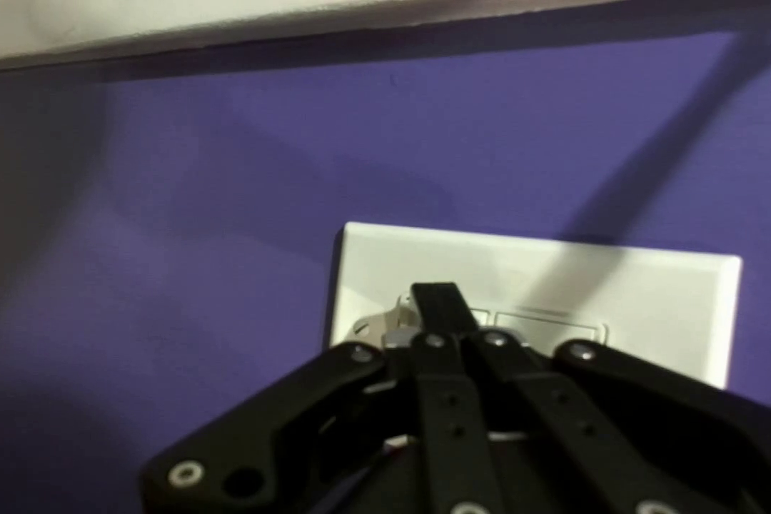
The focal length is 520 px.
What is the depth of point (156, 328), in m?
0.255
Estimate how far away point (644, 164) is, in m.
0.155
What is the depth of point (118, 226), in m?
0.269
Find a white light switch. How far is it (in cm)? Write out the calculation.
Position in the image: (536, 281)
Opposite edges: (333, 279), (734, 322)
Apparent size = √((734 − 333)² + (322 − 279)²) = 403 px
True size ≈ 12.6 cm
Depth = focal length × true size ÷ apparent size = 520 × 12.6 ÷ 403 = 16.3 cm
